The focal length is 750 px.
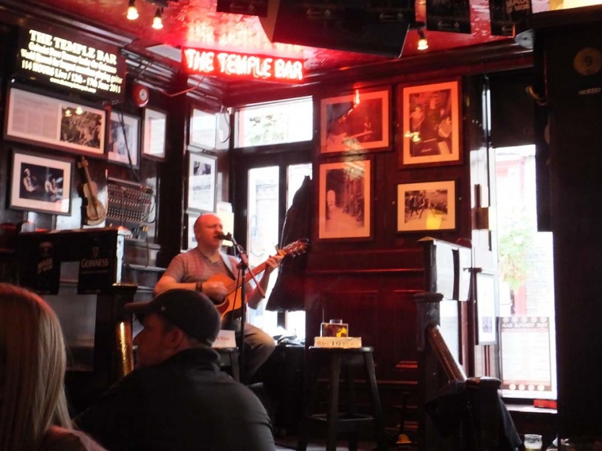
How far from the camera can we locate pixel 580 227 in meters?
2.68

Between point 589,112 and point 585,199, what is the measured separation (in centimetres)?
32

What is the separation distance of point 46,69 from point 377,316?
3506mm

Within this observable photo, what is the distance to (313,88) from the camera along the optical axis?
742 centimetres

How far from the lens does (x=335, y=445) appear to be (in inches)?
197

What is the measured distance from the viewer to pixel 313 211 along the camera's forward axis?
23.8ft

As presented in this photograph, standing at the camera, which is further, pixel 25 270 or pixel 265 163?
pixel 265 163

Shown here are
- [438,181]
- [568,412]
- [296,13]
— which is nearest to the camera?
[568,412]

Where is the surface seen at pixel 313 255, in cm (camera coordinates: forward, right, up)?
(713, 12, -29)

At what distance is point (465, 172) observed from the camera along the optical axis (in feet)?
21.7

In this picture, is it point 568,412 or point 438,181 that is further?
point 438,181

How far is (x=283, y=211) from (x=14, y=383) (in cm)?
664

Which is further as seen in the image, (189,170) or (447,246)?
(189,170)

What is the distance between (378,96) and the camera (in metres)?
7.08

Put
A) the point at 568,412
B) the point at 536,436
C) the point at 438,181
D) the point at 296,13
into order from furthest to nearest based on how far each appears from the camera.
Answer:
the point at 438,181 → the point at 536,436 → the point at 296,13 → the point at 568,412

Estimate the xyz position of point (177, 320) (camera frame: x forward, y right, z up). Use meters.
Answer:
(2.74, -0.45, -0.35)

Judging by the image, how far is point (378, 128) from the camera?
703 cm

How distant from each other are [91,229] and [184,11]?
2.00 metres

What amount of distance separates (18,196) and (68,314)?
3.38ft

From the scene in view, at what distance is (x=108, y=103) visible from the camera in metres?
6.63

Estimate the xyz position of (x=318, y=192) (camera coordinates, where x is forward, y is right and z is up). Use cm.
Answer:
(724, 17, 32)

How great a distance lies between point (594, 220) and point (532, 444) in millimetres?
3398

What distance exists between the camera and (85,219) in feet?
21.0
